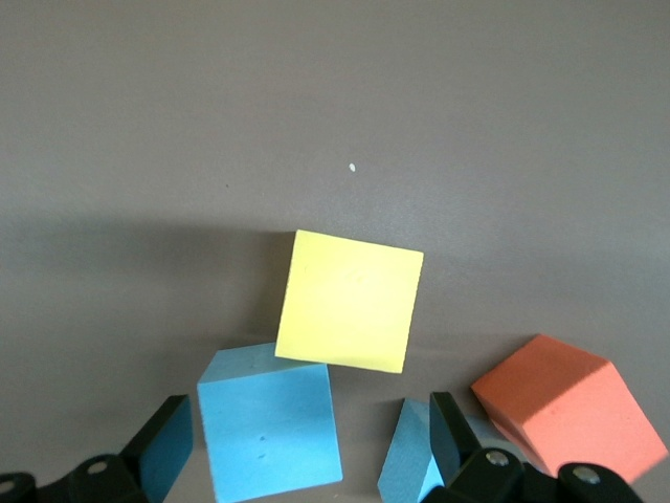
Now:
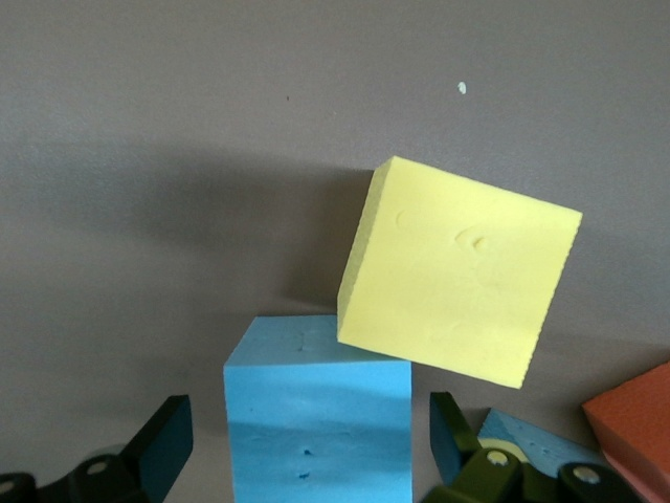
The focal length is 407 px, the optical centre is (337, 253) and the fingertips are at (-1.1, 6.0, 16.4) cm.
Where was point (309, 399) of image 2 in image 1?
[260, 399]
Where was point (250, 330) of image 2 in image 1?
[215, 359]
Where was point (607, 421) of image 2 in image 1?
[484, 394]
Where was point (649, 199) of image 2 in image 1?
[492, 231]
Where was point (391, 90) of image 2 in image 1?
[302, 174]
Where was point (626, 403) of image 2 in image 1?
[496, 379]
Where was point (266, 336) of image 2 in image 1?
[227, 362]
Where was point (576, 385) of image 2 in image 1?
[464, 371]
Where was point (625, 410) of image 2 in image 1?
[495, 384]
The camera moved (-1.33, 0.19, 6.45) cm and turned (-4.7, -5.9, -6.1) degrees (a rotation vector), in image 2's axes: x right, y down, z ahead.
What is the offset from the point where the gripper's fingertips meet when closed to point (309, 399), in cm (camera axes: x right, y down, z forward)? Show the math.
In image 1: (260, 399)
Lens distortion: small
Corrected for the turn = (260, 399) rotated by (4.7, 5.9, 6.1) degrees = (291, 354)
Shift in y = 354 − 399 = -45 px
Pixels from centre = 354 − 253 = 101 px
Depth = (focal length × move down − pixels from centre × move ahead) / shift = (407 × 0.19 − 101 × 6.45) / (-45) = (77.33 − 651.45) / (-45) = -574.12 / (-45) = 12.8 cm
Right of the camera = (x − centre x) × depth / focal length = (309 − 337) × 12.8 / 407 = -0.9 cm
Down from the camera = (y − centre y) × depth / focal length = (399 − 253) × 12.8 / 407 = 4.6 cm
From the fingertips = (right, down, depth) − fingertips = (-0.9, 4.6, 12.8) − (-1.1, 6.0, 16.4) = (0.2, -1.4, -3.6) cm
Between the fingers? maybe
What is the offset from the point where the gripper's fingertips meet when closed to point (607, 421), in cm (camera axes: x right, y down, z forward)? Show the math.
In image 1: (484, 394)
Lens distortion: small
Corrected for the turn = (484, 394) rotated by (4.7, 5.9, 6.1) degrees = (514, 380)
Shift in x = 514 − 607 = -93 px
Pixels from centre = 514 − 337 = 177 px
Depth = (focal length × move right − pixels from centre × move ahead) / shift = (407 × (-1.33) − 177 × 6.45) / (-93) = (-541.31 − 1141.65) / (-93) = -1682.96 / (-93) = 18.1 cm
Right of the camera ≈ 12.2 cm
Down from the camera ≈ 7.6 cm
From the fingertips = (right, down, depth) − fingertips = (12.2, 7.6, 18.1) − (-1.1, 6.0, 16.4) = (13.3, 1.6, 1.7) cm
Between the fingers? no
